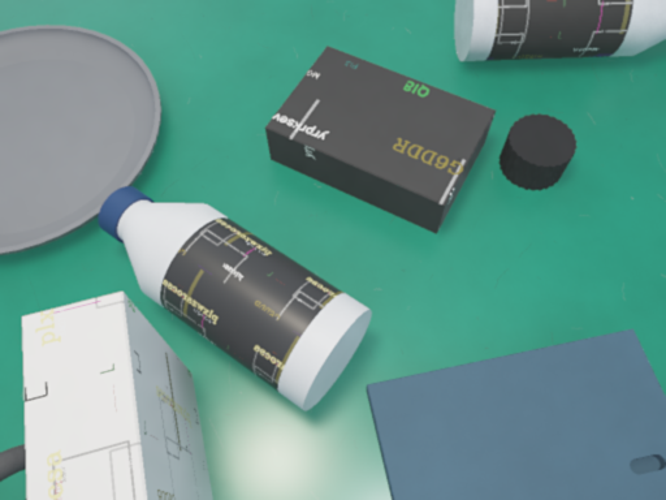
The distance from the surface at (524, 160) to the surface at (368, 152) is 94 millimeters.
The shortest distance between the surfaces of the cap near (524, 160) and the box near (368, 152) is 12 millimeters.
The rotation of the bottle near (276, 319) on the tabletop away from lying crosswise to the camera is 35°.
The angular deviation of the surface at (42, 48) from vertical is 68°.
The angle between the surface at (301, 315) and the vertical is 90°.
